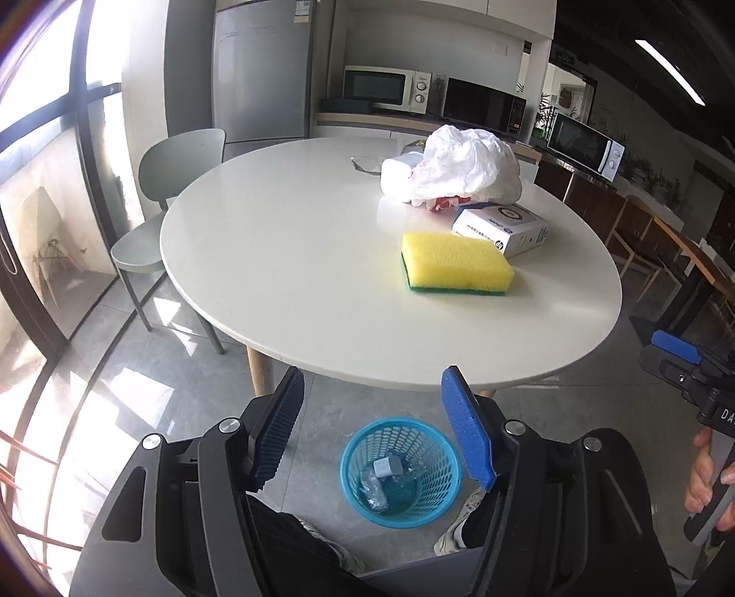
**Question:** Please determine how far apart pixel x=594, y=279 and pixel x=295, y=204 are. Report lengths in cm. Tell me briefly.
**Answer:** Around 40.5 centimeters.

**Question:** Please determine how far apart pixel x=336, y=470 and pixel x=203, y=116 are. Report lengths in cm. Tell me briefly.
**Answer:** Around 166.3 centimeters.

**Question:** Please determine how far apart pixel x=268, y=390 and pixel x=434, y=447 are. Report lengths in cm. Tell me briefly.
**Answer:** Around 41.8 centimeters.

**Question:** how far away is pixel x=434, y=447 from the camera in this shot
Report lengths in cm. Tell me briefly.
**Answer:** It's about 62.5 centimeters away.

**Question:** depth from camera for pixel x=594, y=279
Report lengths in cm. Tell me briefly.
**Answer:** About 28.4 centimeters from the camera.

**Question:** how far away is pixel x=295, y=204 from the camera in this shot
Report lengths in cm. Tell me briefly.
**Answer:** I'd say 33.9 centimeters.

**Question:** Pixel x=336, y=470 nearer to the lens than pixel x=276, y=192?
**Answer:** no

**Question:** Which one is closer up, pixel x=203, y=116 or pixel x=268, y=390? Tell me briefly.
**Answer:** It looks like pixel x=268, y=390 is nearer.

